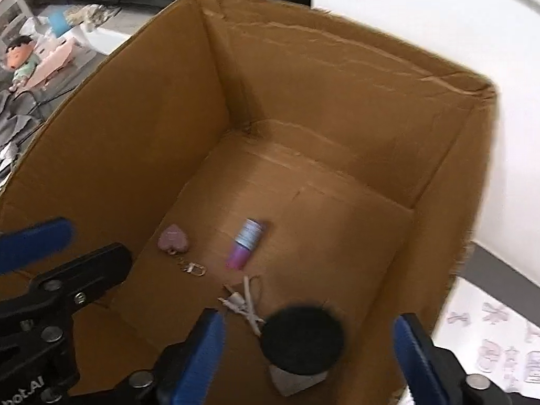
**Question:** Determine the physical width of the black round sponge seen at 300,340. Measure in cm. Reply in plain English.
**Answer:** A gripper closing on the black round sponge seen at 300,340 needs an opening of about 8.3 centimeters.

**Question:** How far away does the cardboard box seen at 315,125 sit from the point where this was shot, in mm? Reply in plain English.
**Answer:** The cardboard box seen at 315,125 lies at roughly 335 millimeters from the camera.

